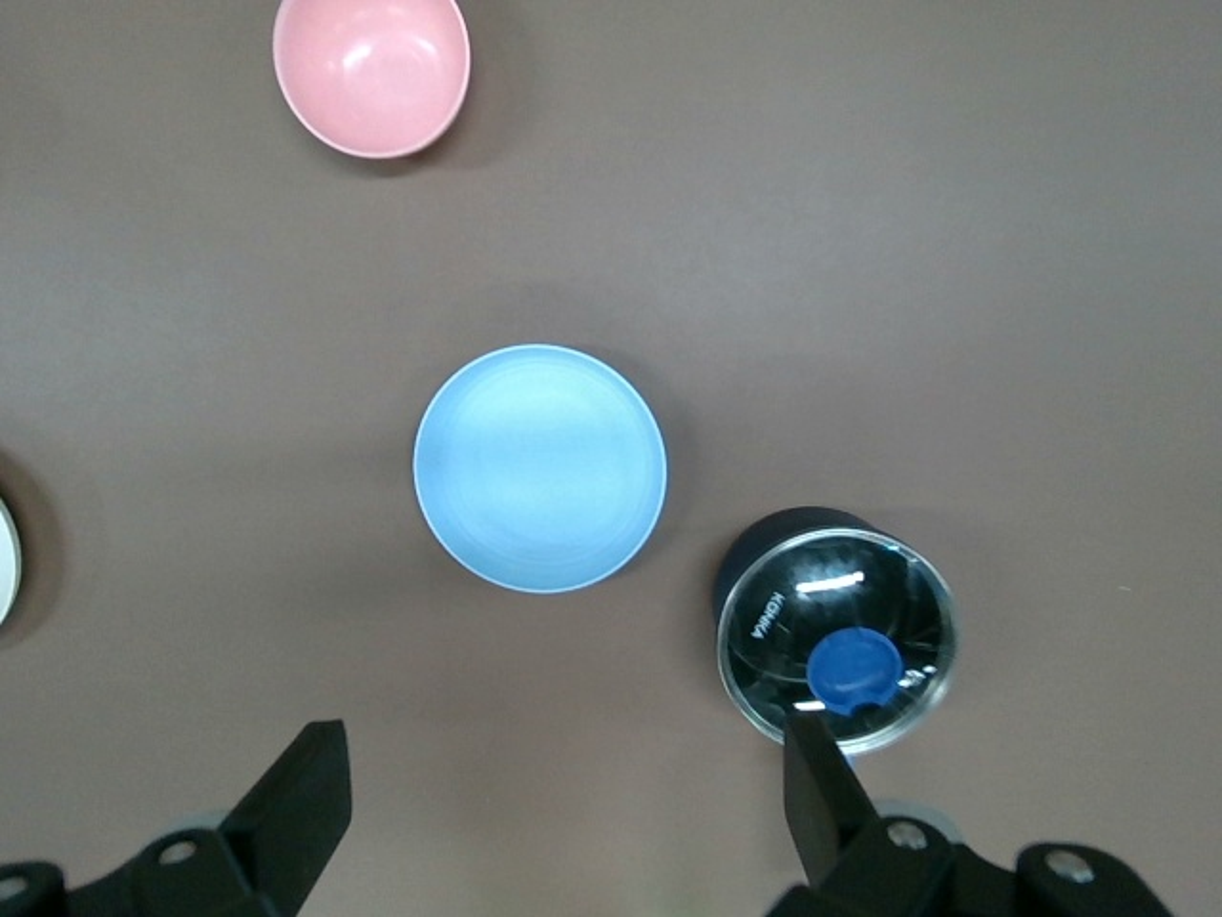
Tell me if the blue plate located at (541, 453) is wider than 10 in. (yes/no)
No
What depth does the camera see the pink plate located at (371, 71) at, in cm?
56 cm
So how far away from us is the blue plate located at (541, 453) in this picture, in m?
0.60 m
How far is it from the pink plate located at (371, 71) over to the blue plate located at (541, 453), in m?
0.32 m
